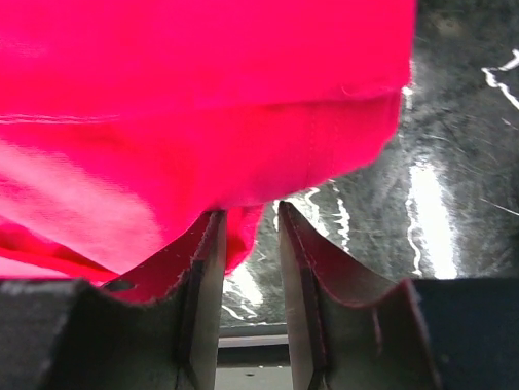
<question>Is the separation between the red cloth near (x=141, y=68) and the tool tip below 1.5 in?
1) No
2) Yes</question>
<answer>1</answer>
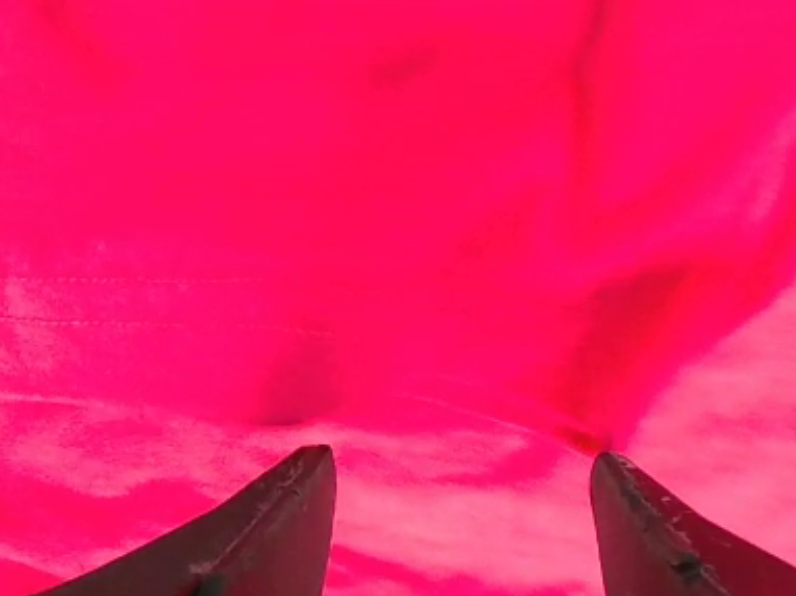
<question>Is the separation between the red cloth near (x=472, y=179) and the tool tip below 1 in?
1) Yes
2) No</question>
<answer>2</answer>
